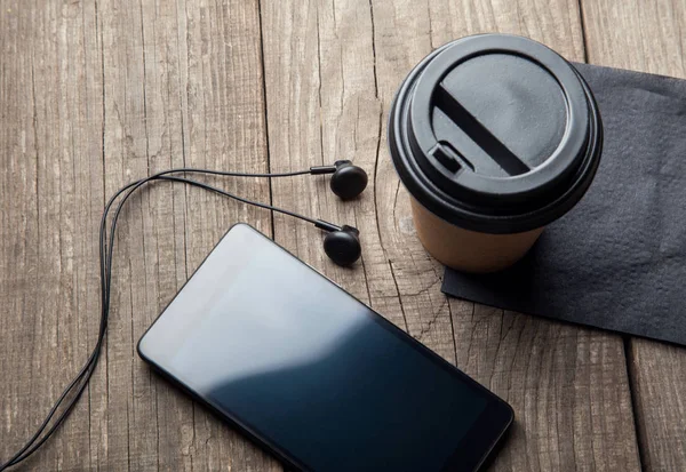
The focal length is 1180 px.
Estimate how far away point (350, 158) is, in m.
0.573
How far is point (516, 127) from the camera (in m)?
0.470
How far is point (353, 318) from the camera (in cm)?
54.7
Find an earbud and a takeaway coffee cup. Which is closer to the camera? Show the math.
Earbud: at (344, 178), depth ≈ 55.3 cm
Takeaway coffee cup: at (493, 146), depth ≈ 47.2 cm
Comparison: 47.2 < 55.3
Answer: takeaway coffee cup
